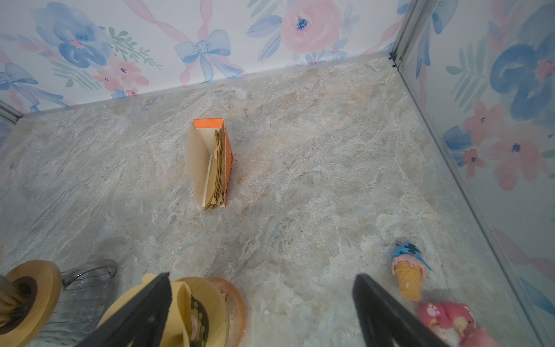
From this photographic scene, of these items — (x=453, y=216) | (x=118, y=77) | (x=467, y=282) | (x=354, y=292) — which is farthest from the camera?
(x=118, y=77)

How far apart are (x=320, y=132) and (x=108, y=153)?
525mm

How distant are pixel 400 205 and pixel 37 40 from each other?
0.879 metres

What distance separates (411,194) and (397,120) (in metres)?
0.157

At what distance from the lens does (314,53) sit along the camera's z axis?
1.734 feet

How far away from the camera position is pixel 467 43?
1.158 ft

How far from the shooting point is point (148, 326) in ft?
0.211

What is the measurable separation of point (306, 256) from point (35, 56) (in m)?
0.805

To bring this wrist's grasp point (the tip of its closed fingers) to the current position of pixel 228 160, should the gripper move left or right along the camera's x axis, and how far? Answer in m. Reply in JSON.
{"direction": "left", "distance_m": 0.063}

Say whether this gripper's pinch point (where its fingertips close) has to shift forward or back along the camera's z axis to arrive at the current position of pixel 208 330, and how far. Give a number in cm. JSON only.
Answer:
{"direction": "forward", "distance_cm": 11.7}

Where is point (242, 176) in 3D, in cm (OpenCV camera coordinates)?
(-4.4, 0.7, 40.9)

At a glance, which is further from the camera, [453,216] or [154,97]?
[154,97]

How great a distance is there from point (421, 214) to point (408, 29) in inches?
16.51

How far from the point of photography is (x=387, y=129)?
0.403m

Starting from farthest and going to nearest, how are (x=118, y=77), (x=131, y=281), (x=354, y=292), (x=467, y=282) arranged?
(x=118, y=77) > (x=131, y=281) > (x=467, y=282) > (x=354, y=292)

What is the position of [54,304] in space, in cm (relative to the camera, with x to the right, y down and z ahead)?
(-27.2, 16.2, 25.3)

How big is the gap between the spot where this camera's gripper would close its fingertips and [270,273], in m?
0.250

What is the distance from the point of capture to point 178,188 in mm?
420

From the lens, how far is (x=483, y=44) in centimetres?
32.6

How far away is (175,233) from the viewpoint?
37.6cm

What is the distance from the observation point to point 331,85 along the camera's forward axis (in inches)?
18.98

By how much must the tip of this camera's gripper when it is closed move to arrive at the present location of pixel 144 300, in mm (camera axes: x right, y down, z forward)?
(-41, -8, -26)

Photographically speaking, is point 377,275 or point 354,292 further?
point 377,275

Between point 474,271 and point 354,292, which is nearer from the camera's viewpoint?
point 354,292

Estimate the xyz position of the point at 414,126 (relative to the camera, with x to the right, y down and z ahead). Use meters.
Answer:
(0.310, -0.089, 0.396)

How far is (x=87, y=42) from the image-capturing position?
48.3 cm

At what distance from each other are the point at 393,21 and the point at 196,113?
53.0 cm
